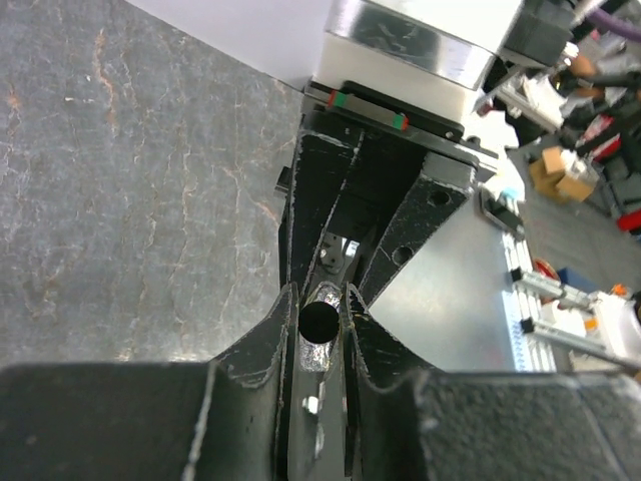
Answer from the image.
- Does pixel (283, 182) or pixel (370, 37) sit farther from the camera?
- pixel (283, 182)
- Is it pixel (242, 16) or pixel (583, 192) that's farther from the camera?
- pixel (583, 192)
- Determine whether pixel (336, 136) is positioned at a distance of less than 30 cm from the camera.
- yes
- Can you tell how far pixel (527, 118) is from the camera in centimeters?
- 135.6 cm
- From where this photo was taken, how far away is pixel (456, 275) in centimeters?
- 73.8 cm
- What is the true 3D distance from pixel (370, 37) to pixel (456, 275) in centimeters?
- 69.6 cm
